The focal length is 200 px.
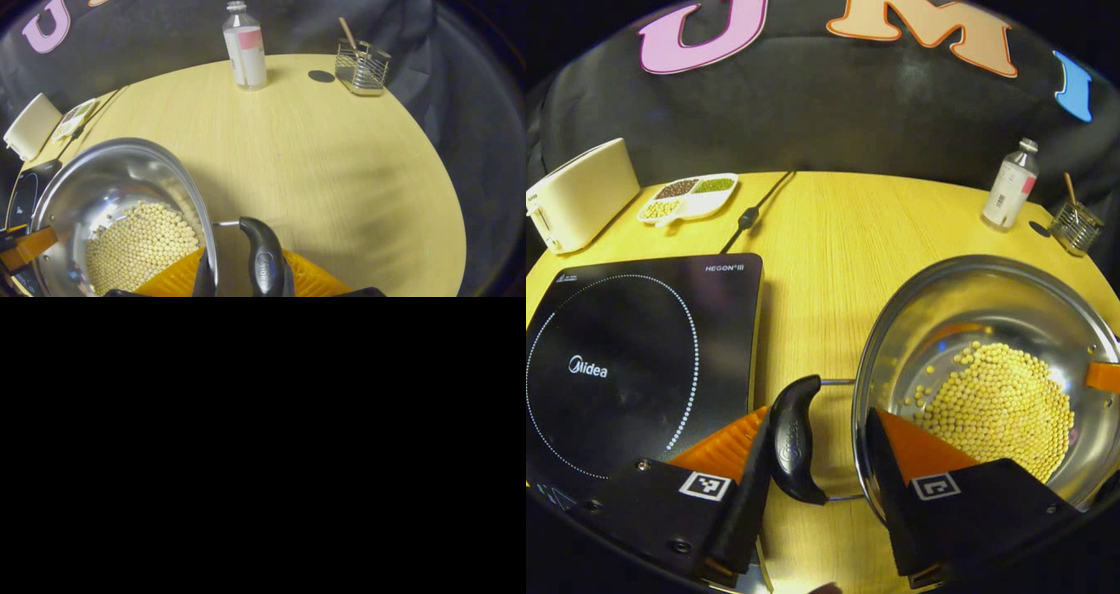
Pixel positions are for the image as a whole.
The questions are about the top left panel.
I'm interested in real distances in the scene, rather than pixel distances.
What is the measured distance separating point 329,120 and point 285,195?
0.15 meters

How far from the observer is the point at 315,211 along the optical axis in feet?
0.62

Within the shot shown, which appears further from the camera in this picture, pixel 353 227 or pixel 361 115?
pixel 361 115

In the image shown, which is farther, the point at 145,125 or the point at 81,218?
the point at 145,125

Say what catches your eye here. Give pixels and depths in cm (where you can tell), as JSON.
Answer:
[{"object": "wire holder", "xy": [362, 67]}, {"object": "bottle", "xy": [244, 46], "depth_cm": 26.9}, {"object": "pot", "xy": [107, 179], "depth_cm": 18.1}]

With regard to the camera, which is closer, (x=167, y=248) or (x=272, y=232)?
(x=272, y=232)

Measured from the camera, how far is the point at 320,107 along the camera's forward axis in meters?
0.30

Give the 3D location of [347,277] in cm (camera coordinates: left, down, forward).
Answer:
(-9.0, 13.9, 13.7)

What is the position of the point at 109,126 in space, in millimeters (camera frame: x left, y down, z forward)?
(329, -66, 324)

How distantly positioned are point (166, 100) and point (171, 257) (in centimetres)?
33.6

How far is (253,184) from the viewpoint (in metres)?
0.22

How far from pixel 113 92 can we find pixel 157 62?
0.19 m

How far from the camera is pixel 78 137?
0.29 m

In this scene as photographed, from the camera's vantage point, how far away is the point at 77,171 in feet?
0.52

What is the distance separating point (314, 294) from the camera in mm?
68

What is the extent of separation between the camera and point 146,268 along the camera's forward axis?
0.14m

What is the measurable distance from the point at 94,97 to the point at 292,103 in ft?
1.98

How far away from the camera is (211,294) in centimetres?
7.8
